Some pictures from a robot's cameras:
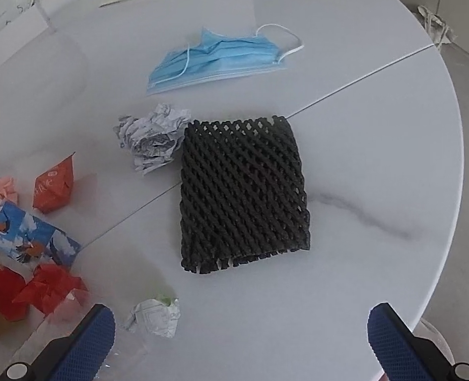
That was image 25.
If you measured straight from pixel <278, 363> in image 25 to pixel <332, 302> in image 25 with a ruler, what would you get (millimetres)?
57
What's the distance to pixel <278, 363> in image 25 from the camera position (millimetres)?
185
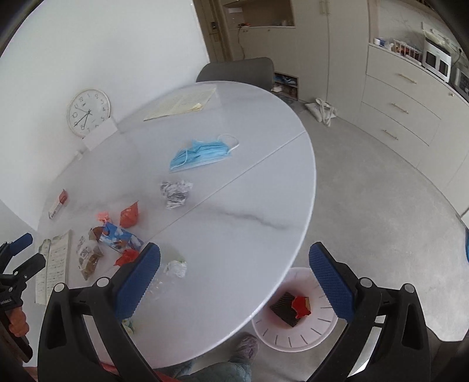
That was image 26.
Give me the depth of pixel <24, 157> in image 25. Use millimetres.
352
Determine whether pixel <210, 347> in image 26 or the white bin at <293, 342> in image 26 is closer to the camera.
pixel <210, 347> in image 26
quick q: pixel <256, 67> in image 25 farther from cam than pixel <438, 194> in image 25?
Yes.
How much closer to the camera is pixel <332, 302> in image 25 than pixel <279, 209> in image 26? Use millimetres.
132
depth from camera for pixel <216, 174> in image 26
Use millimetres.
413
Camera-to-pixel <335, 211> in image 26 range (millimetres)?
1070
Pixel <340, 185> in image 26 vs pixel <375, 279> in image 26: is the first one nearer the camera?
No.
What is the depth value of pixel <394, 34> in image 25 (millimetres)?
336
